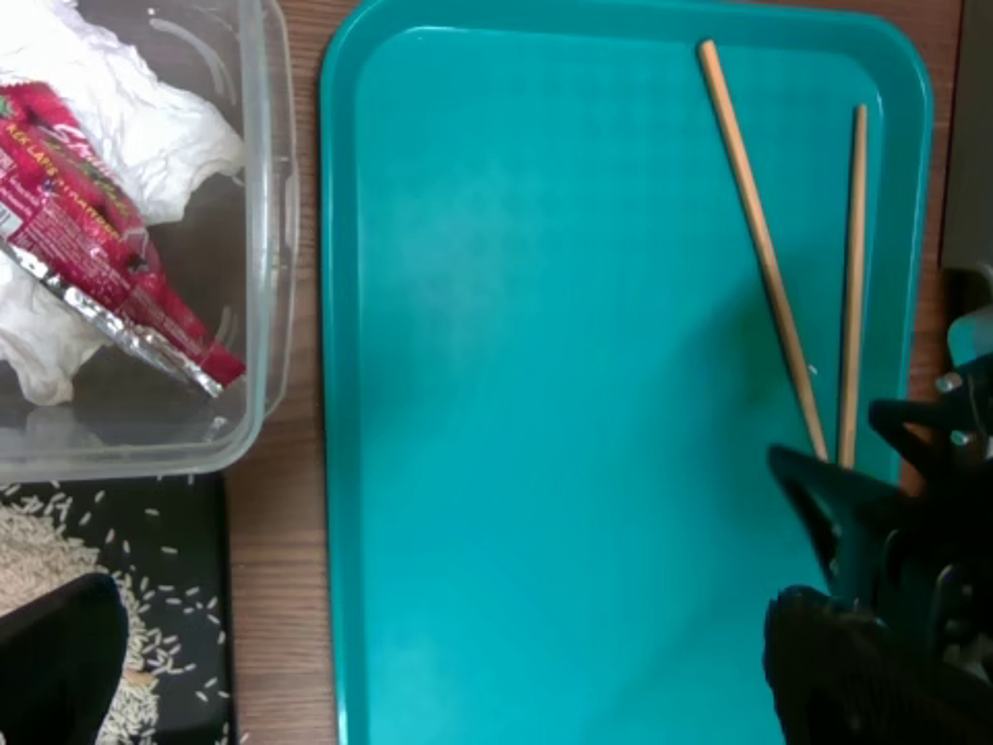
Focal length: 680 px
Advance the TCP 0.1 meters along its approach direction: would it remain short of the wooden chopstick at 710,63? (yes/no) Yes.
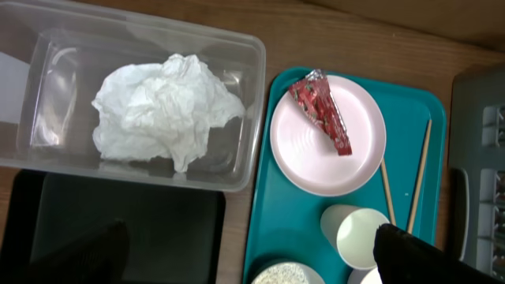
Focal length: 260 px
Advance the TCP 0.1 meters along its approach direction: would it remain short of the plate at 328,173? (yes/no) Yes.
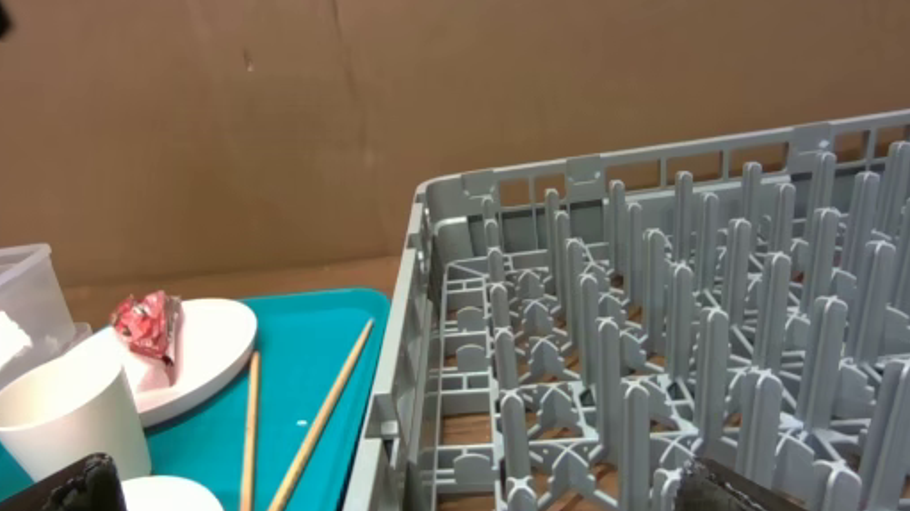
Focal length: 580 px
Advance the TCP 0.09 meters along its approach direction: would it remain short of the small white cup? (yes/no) Yes.
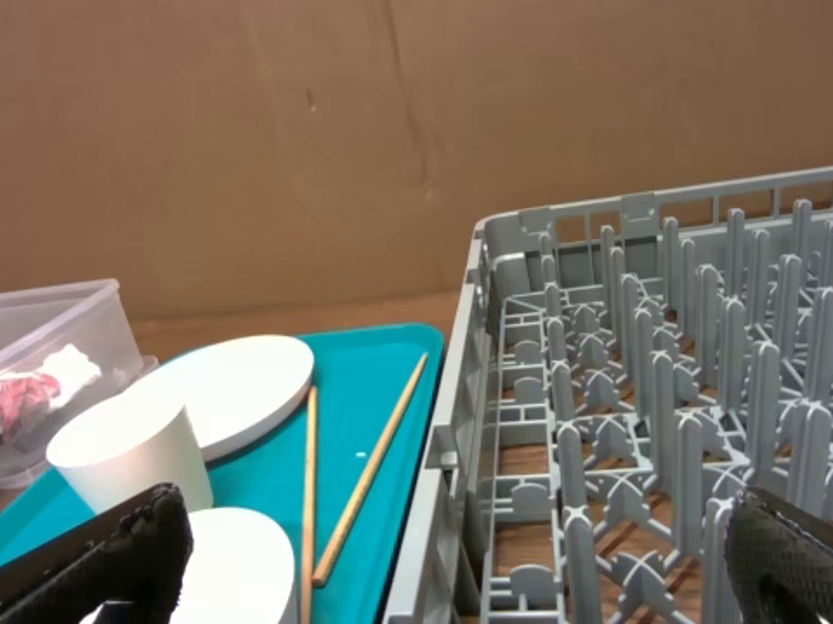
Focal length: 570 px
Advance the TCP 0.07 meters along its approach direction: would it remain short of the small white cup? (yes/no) Yes.
